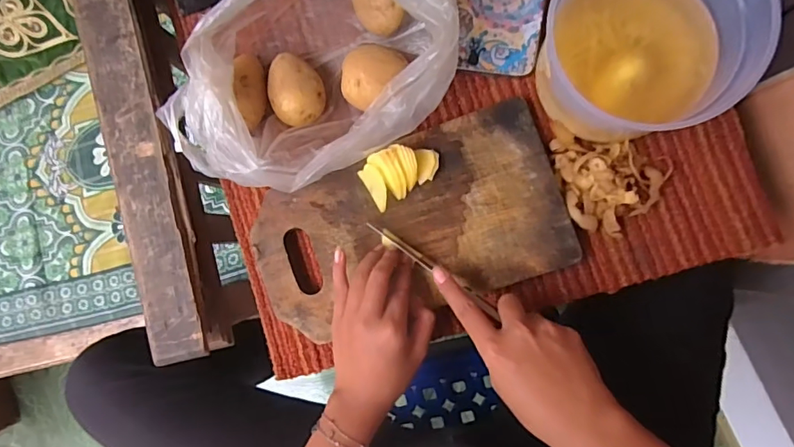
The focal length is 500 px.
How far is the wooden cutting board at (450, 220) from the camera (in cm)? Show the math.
Edge pixels: (261, 281), (557, 178)
Actual size ≈ 27.9 cm
Size in the image = √((557 - 261)² + (281 - 178)²) = 313 px
Depth = focal length · actual size / size in the image = 500 · 27.9 / 313 = 44.6 cm
